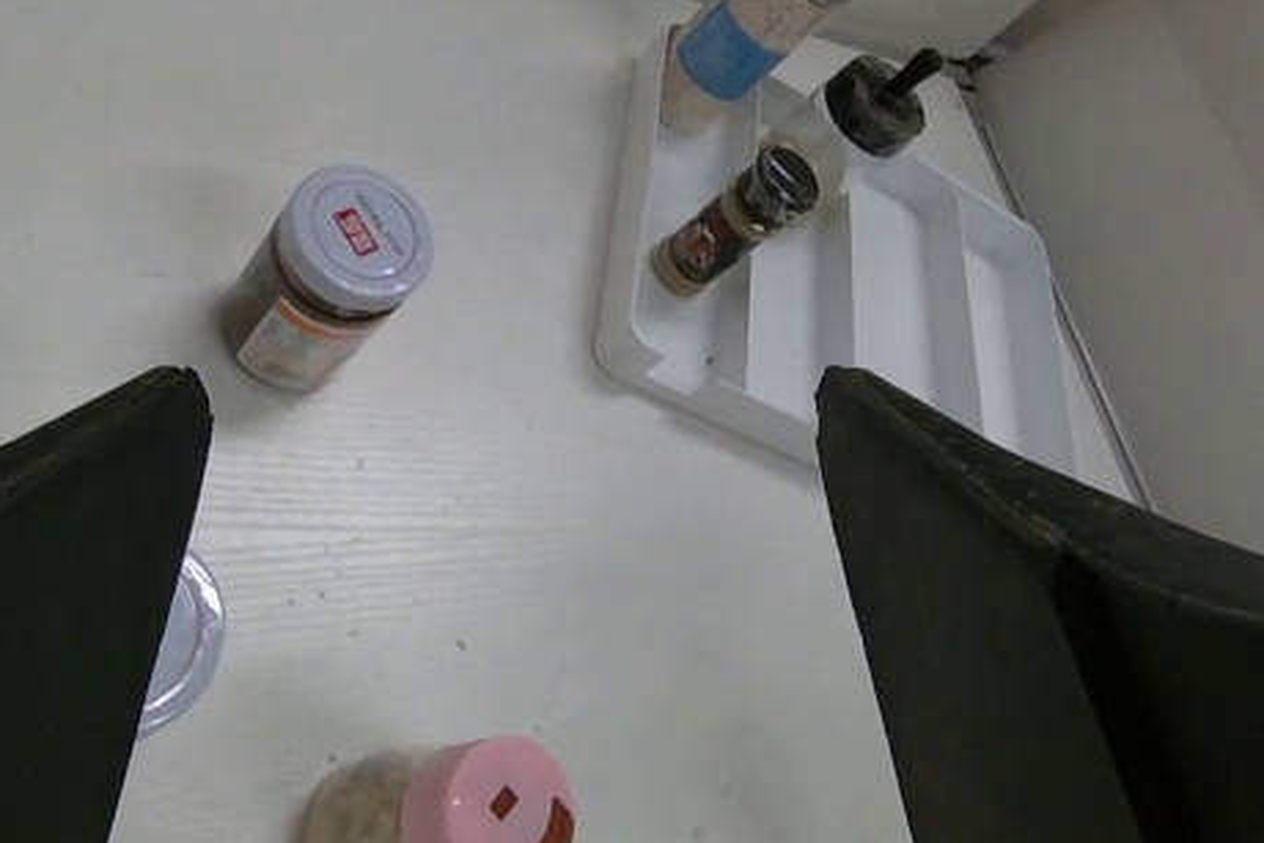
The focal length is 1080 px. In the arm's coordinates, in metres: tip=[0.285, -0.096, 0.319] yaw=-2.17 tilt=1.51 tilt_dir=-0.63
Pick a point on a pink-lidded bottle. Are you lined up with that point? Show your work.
Pink-lidded bottle: pixel (463, 825)
Going straight down, the gripper lands at: (84, 764)
Offset right in the picture ≈ 0.097 m
Offset up in the picture ≈ -0.023 m
Picture right, in the arm's axes = (cos(yaw), sin(yaw)) = (cos(-2.17), sin(-2.17)) = (-0.564, -0.826)
Picture up, in the arm's axes = (-sin(yaw), cos(yaw)) = (0.826, -0.564)
Move = offset right × picture right + offset up × picture up = 0.097 × (-0.564, -0.826) + (-0.023) × (0.826, -0.564) = (-0.074, -0.067) m
Target = tip + move = (0.285, -0.096) + (-0.074, -0.067) = (0.211, -0.163) m
Distance to move = √((-0.074)² + (-0.067)²) = 0.100 m
Lined up (within 0.02 m)? 0.100 ≥ 0.02, so no
